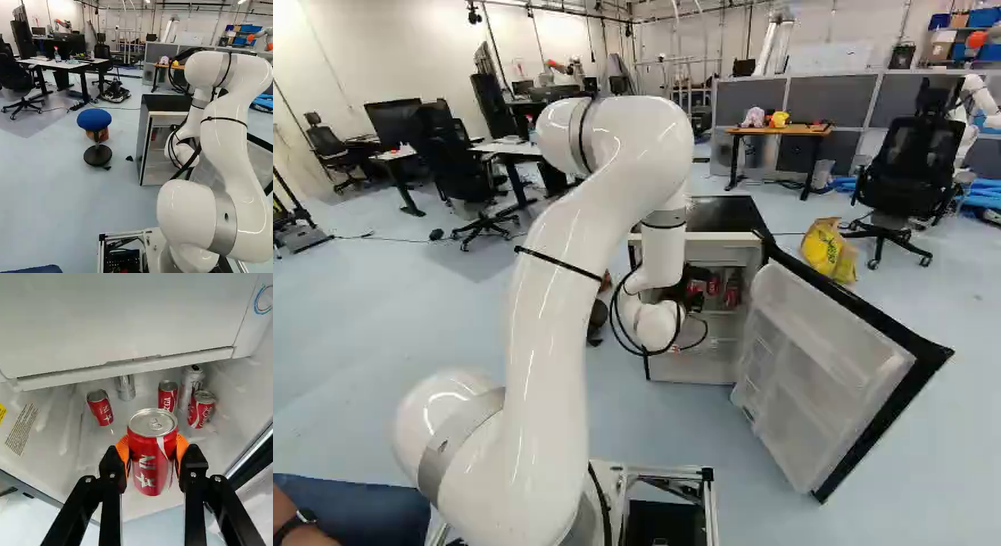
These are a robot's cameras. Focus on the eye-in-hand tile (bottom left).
**Question:** Give me the range from the camera to the silver can @ column 125, row 387. I need it in centimetres. Number only.
**Answer:** 50.6

**Question:** Estimate the camera's range to the pale can @ column 191, row 383. I need it in centimetres. Number only.
**Answer:** 39.1

**Question:** If I'm looking through this camera, how far away is the spot at column 89, row 346 (centimetres)? Number only.
**Answer:** 19.7

**Question:** How do the spot at column 132, row 369 and the spot at column 100, row 438 compare, which is closer to the camera?
**Answer:** spot at column 132, row 369

**Question:** Which is farther out, the spot at column 137, row 305 or the spot at column 260, row 376?
**Answer:** spot at column 260, row 376

